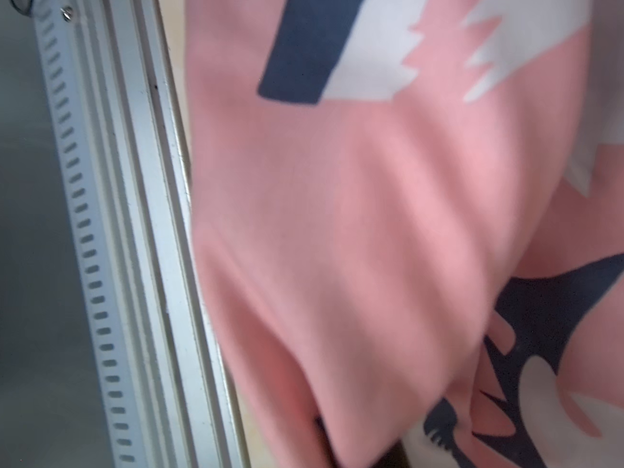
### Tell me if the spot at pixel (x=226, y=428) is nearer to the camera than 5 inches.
No

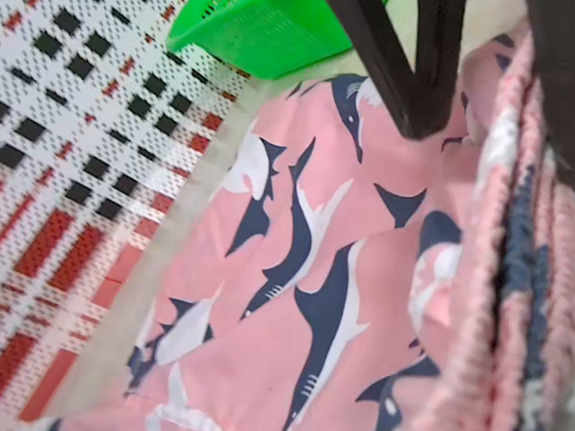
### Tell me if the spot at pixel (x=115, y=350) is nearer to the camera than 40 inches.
Yes

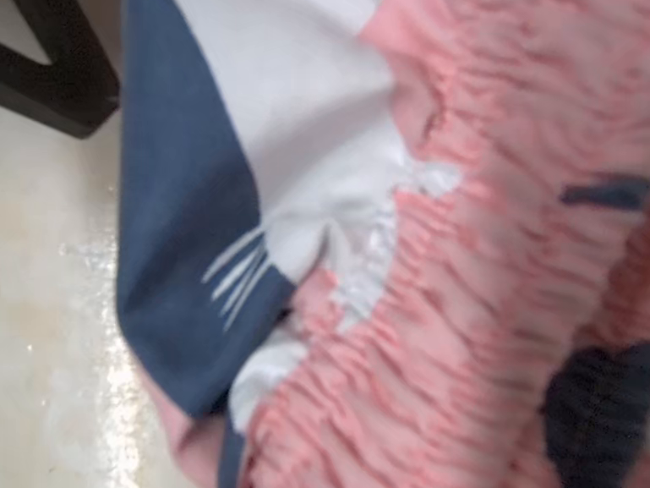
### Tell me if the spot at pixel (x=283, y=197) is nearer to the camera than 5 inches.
Yes

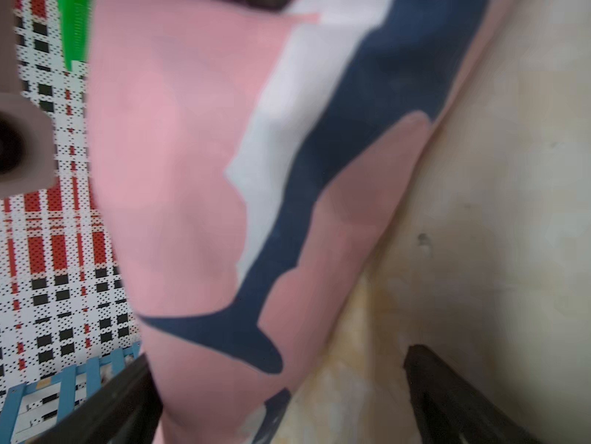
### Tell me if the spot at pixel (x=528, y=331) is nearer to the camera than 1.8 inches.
No

